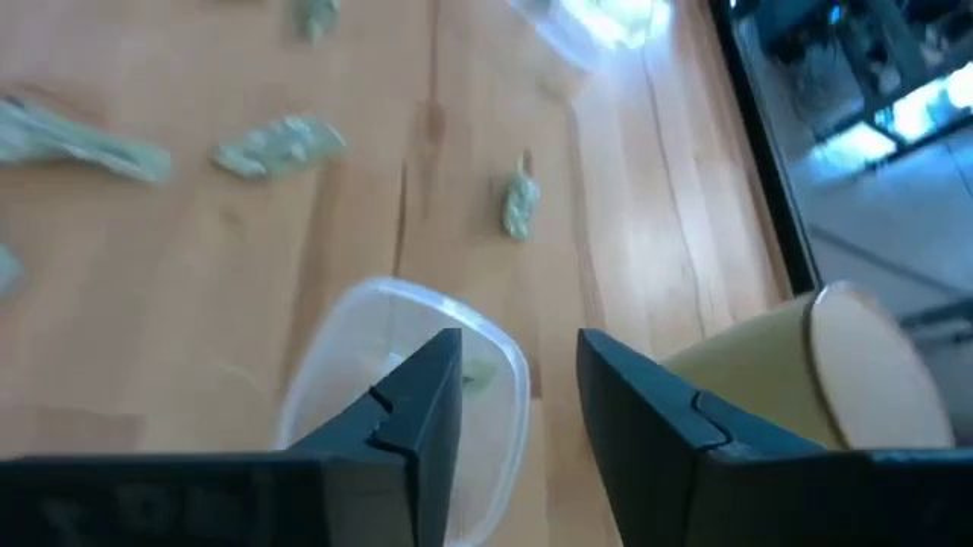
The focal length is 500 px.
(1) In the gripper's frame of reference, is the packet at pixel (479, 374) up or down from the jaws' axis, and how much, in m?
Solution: Down by 0.055 meters.
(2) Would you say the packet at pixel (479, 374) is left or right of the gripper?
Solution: Left.
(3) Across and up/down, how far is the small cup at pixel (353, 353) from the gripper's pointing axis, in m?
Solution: Left by 0.068 meters / down by 0.054 meters.
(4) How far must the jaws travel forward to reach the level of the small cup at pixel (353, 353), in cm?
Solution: Roughly 9.3 centimeters.
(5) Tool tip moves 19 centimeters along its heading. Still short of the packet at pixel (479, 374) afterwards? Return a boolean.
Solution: False
